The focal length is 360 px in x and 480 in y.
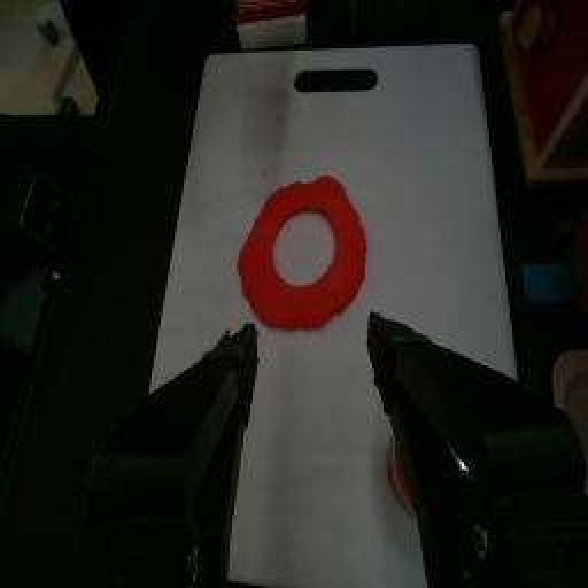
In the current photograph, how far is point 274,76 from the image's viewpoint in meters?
0.364

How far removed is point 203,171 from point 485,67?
0.279m

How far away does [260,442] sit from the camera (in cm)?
25.8

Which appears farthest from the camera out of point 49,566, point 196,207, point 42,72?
point 42,72

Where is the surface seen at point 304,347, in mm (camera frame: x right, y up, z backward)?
(6, -32, -275)

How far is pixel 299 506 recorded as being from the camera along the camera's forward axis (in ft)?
0.795

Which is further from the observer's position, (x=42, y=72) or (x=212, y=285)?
(x=42, y=72)

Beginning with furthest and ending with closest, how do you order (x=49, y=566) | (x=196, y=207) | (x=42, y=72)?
(x=42, y=72), (x=196, y=207), (x=49, y=566)

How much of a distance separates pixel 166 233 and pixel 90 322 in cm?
8.5

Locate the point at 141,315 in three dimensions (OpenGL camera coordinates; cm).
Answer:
(-12.9, -1.5, -30.0)

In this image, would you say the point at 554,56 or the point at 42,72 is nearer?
the point at 554,56

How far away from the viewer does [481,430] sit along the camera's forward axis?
0.243 ft

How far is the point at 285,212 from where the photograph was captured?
0.308 m

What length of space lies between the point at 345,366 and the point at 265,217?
117mm

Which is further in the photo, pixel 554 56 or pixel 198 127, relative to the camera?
pixel 198 127

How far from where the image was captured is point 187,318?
294mm

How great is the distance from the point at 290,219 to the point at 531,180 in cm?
19.6

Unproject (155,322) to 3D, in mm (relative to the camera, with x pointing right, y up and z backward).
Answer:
(-116, -19, -296)

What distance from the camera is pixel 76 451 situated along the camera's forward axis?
269 mm

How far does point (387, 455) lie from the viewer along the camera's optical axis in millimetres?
247

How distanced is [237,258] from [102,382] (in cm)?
13.0

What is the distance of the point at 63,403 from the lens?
282 mm

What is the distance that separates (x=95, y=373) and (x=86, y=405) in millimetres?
19
